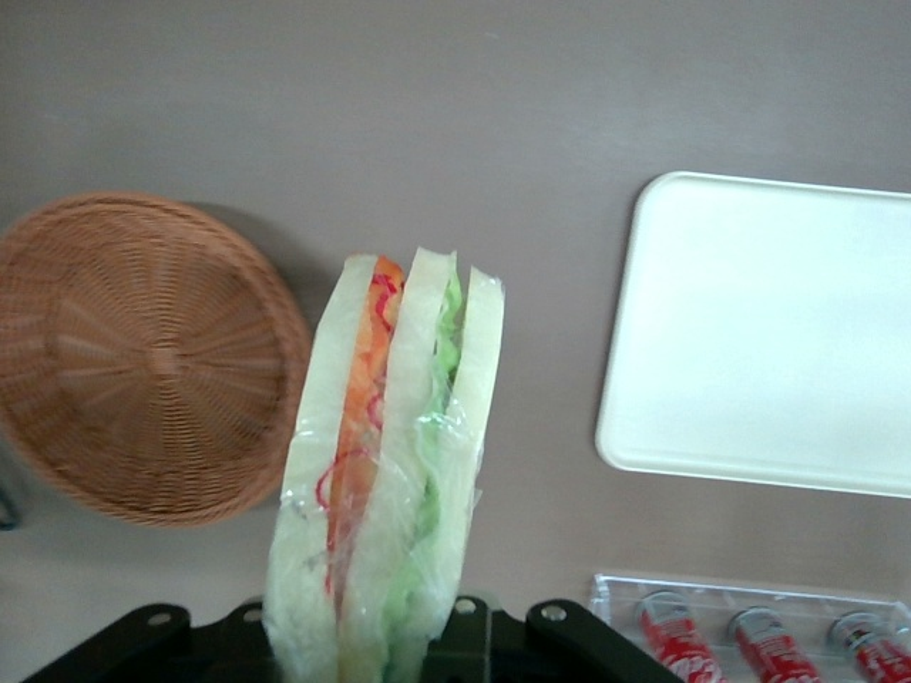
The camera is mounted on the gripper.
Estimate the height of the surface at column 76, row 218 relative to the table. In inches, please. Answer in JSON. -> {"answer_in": 1.9}
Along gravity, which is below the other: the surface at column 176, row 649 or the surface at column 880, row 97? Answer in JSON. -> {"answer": "surface at column 880, row 97"}
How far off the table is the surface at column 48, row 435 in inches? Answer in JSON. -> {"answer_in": 1.7}
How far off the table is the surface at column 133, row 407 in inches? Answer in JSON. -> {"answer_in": 0.6}
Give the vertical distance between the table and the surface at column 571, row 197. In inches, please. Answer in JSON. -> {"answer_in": 0.0}
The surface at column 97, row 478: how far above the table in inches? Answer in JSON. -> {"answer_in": 1.6}
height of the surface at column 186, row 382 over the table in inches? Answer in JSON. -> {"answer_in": 0.6}
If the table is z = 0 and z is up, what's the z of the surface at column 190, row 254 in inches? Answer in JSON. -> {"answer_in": 0.7}
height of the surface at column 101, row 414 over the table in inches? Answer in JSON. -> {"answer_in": 0.6}
